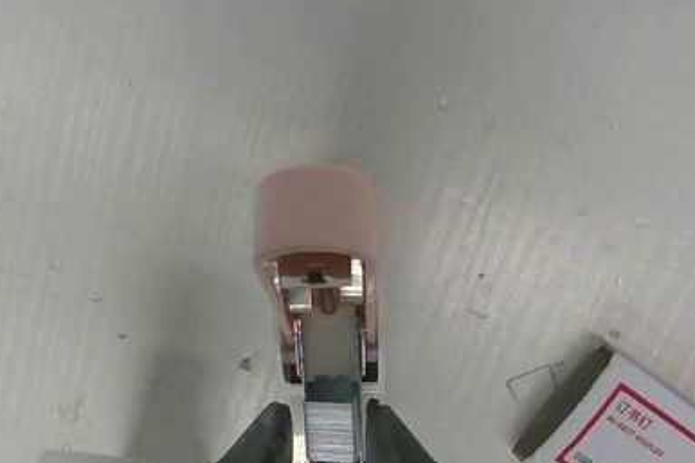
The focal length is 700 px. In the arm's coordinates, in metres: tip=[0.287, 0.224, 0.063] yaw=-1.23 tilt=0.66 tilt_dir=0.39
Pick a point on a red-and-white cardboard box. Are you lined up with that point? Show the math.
Red-and-white cardboard box: at (623, 444)
Where the gripper would land if lowered straight down: (334, 383)
Gap right in the image ~ 0.076 m
Gap up in the image ~ -0.017 m
Image right, in the arm's axes = (cos(yaw), sin(yaw)) = (cos(-1.23), sin(-1.23)) = (0.334, -0.942)
Image up, in the arm's axes = (-sin(yaw), cos(yaw)) = (0.942, 0.334)
Move = gap right * image right + gap up * image up = 0.076 * (0.334, -0.942) + (-0.017) * (0.942, 0.334) = (0.009, -0.077) m
New position = tip + move = (0.287, 0.224) + (0.009, -0.077) = (0.296, 0.147) m
Length of the move = sqrt(0.009**2 + (-0.077)**2) = 0.078 m
Lined up (within 0.02 m)? 0.078 >= 0.02, so no
